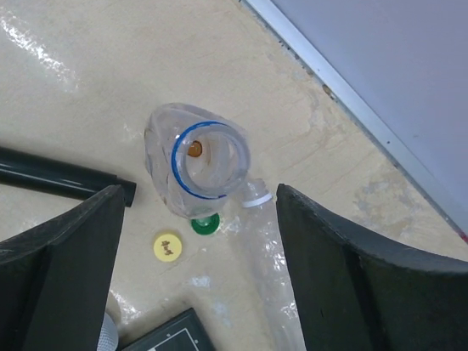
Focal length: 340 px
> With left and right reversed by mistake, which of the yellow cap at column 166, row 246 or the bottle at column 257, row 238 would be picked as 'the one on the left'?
The bottle
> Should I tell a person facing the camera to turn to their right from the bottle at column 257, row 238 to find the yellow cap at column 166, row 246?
Yes
